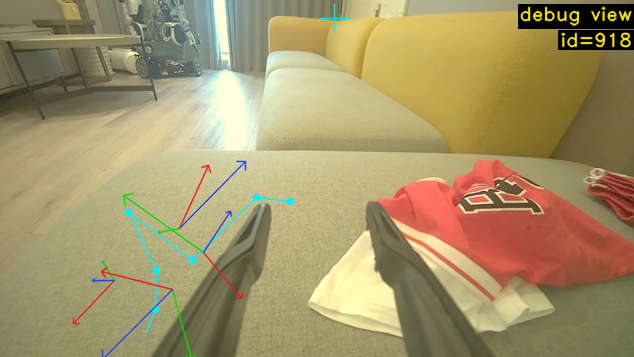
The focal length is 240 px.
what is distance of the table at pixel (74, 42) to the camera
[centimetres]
140.8
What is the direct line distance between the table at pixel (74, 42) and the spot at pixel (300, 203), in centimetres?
206.9
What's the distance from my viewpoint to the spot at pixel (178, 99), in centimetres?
202.6
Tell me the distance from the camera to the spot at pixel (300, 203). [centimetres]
31.9
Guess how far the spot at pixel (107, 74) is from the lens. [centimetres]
243.7
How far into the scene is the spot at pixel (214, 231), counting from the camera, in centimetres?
27.1
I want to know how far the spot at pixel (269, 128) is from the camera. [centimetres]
67.7
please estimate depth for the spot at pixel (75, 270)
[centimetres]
22.5
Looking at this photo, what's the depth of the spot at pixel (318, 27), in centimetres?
249.2
